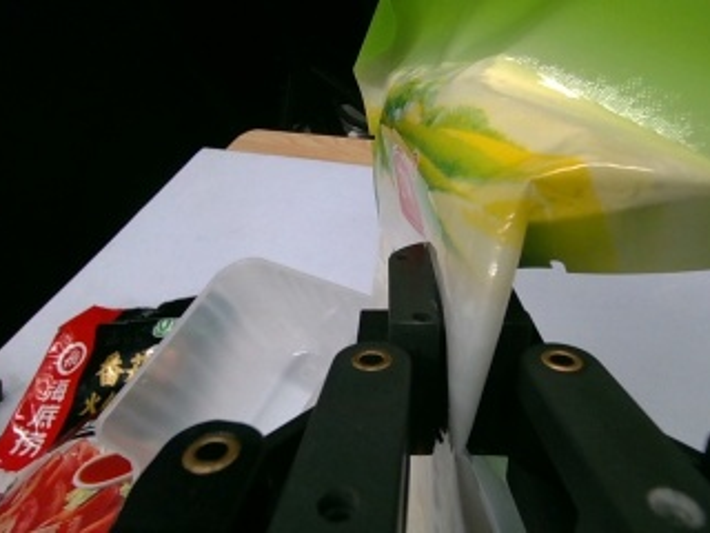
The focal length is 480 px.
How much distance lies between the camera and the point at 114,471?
31.2cm

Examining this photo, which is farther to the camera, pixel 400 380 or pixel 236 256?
pixel 236 256

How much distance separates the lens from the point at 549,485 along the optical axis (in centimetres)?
6.4

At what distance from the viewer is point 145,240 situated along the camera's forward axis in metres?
0.525

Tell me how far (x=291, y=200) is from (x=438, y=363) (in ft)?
1.341

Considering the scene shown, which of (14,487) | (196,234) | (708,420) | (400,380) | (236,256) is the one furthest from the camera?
(196,234)

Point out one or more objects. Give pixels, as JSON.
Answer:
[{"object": "pouch", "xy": [549, 145]}]

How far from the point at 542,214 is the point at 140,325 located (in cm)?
36.7

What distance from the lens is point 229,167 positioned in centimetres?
55.9

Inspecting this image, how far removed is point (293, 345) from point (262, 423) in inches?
2.12

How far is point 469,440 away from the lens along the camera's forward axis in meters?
0.078

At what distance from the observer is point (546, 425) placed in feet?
0.203

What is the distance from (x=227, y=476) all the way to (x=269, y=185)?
469 millimetres

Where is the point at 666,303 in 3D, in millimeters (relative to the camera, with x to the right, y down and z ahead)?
(189, 22, 276)

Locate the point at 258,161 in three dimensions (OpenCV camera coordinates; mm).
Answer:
(-106, -117, 547)

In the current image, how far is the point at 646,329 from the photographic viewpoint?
0.889 feet

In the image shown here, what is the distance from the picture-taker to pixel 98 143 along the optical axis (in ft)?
3.208

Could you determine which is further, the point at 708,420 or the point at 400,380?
the point at 708,420
